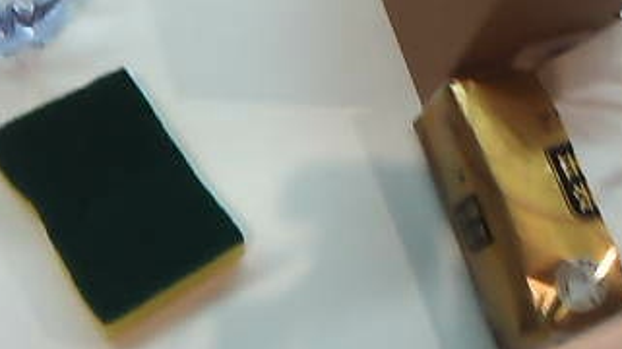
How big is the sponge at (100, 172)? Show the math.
Physical span ≈ 10.0 cm
Edge pixels: (53, 102), (177, 287)
Span in the image = sqrt((177 - 53)^2 + (287 - 102)^2) = 223 px
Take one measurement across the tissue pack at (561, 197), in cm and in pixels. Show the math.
Physical span ≈ 12.5 cm
Edge pixels: (513, 72), (608, 317)
Span in the image = sqrt((608 - 513)^2 + (317 - 72)^2) = 263 px
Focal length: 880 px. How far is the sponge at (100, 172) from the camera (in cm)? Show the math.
Distance from the camera = focal length * physical span / span in the image = 880 * 10.0 / 223 = 39.5 cm
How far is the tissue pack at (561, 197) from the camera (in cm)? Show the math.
Distance from the camera = focal length * physical span / span in the image = 880 * 12.5 / 263 = 41.8 cm
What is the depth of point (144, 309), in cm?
38.1
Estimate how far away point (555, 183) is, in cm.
41.2
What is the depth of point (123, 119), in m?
0.402
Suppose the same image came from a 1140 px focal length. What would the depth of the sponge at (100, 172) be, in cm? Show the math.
Distance from the camera = focal length * physical span / span in the image = 1140 * 10.0 / 223 = 51.1 cm
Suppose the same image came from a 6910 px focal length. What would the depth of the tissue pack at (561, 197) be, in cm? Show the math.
Distance from the camera = focal length * physical span / span in the image = 6910 * 12.5 / 263 = 328.4 cm
